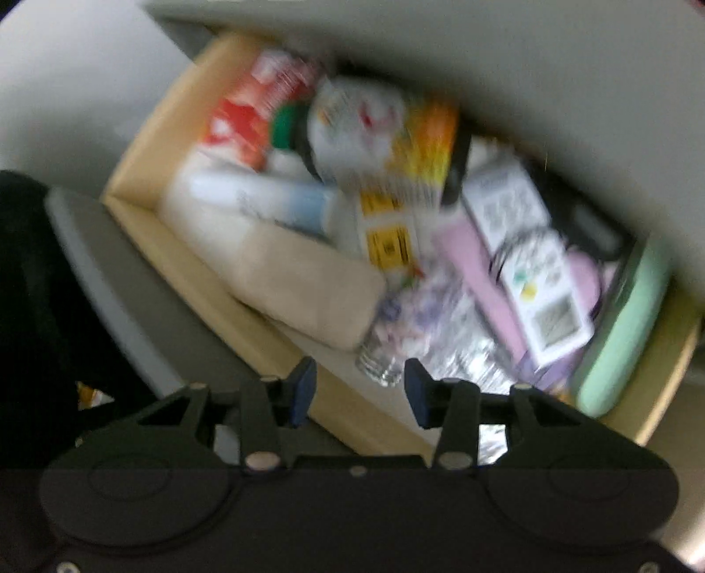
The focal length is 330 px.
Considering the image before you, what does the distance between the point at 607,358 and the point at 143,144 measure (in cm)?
41.6

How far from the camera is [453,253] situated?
230 mm

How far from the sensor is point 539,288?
21.1 cm

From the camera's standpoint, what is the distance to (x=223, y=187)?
0.248 meters

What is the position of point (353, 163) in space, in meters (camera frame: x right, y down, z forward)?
(-0.006, -0.083, 0.200)

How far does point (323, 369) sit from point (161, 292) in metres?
0.130

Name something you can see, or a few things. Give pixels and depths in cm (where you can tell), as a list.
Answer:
- mint case [626,330]: 18.4 cm
- remote [533,269]: 21.1 cm
- small clear bottle [386,352]

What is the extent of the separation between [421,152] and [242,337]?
0.161 metres

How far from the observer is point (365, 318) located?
235 mm

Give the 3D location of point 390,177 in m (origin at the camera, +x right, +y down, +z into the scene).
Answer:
(0.018, -0.073, 0.199)

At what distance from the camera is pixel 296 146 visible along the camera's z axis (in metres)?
0.221

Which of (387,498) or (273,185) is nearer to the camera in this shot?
(387,498)

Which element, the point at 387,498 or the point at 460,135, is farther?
the point at 460,135

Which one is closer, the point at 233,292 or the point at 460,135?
the point at 460,135

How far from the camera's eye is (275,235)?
0.245 meters

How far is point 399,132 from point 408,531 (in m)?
0.211

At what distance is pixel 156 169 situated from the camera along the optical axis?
9.68 inches

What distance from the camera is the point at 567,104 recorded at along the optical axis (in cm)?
10.1
